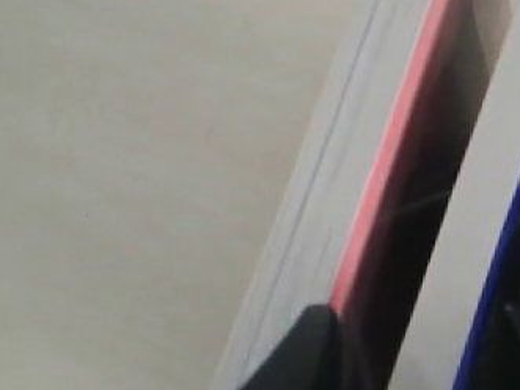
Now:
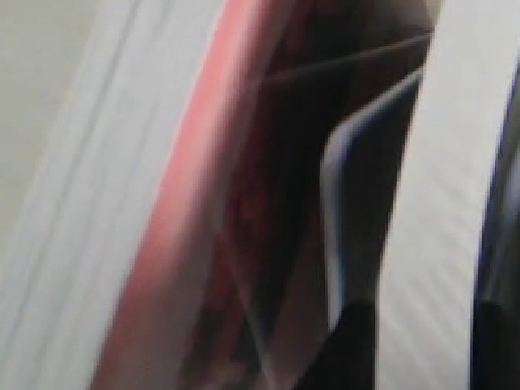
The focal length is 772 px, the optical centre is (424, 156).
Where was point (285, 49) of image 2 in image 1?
[408, 192]
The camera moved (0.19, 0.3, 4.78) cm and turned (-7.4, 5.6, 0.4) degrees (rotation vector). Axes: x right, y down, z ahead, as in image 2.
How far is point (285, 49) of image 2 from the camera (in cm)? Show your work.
Same point in image 1: (408, 192)
Lens distortion: small
With the camera's turn undone = (408, 192) rotated by (7.4, -5.6, -0.4) degrees = (332, 92)
Disparity in x = 332 − 285 = 47 px
Pixels from centre = 332 − 424 = -92 px
Depth = (focal length × move right − pixels from centre × move ahead) ÷ disparity = (772 × 0.19 − (-92) × 4.78) ÷ 47 = (146.68 − (-439.76)) ÷ 47 = 586.44 ÷ 47 = 12.5 cm
